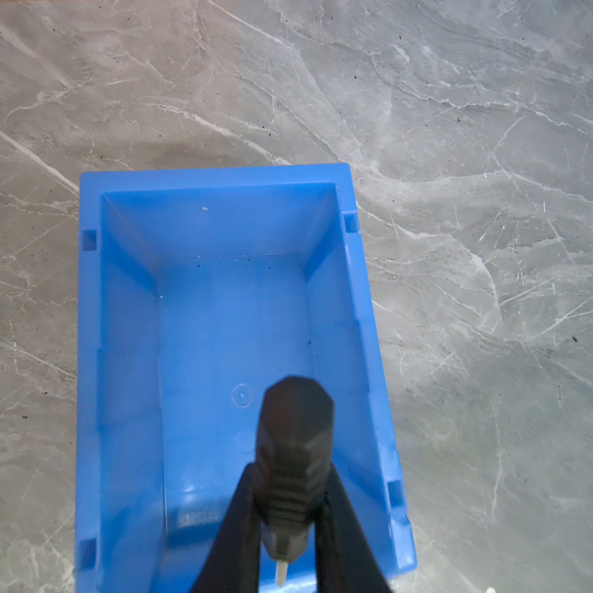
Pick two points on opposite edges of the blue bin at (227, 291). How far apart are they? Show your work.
True size ≈ 15.4 cm
Edge pixels: (78, 384), (383, 374)
Apparent size = √((383 - 78)² + (384 - 374)²) = 305 px
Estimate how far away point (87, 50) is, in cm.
32.1
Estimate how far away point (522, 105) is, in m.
0.384
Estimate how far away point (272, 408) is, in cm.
7.1
